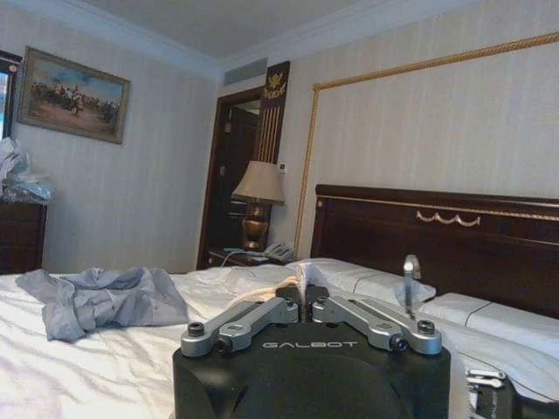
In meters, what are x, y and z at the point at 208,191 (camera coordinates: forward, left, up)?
(3.831, 0.812, 0.255)

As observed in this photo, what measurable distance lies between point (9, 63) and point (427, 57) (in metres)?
3.039

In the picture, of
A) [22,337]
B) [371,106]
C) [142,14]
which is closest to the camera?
[22,337]

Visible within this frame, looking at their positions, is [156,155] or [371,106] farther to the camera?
[156,155]

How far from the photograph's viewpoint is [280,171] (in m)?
2.983

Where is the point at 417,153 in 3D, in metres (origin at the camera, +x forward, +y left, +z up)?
(2.083, -0.828, 0.372)

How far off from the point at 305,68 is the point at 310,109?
1.246 ft

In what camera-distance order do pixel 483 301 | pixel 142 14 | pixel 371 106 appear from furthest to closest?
pixel 142 14 → pixel 371 106 → pixel 483 301

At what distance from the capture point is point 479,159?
182.9cm

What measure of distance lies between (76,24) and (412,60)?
2774 mm

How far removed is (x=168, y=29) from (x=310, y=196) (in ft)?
6.929

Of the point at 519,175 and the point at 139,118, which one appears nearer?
the point at 519,175

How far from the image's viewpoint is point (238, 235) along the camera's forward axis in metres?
3.855

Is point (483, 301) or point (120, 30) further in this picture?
point (120, 30)

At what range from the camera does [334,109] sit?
8.511 ft

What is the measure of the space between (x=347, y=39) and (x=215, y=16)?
1.149 metres

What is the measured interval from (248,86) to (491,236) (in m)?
2.613

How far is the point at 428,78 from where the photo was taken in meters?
2.069

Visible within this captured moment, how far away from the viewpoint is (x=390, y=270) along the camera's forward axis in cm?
211.2

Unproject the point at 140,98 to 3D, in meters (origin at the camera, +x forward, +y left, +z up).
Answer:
(3.335, 1.376, 1.134)

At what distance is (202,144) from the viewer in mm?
3814

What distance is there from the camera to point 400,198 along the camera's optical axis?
2086 millimetres

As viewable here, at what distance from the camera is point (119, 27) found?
3139 mm
